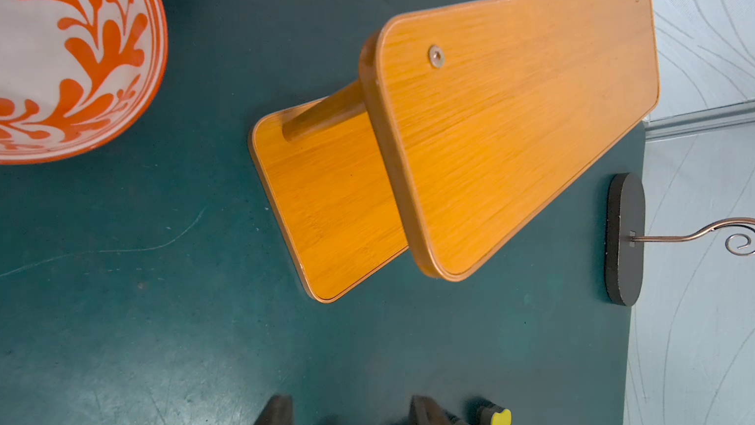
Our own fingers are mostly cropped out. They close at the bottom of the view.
The side-to-side move that centers the gripper on the patterned bowl located at column 27, row 29 is 6.0 in to the left.
For the arm to point straight at the patterned bowl located at column 27, row 29, its up/down shift in the gripper's own frame is 3.8 in up.
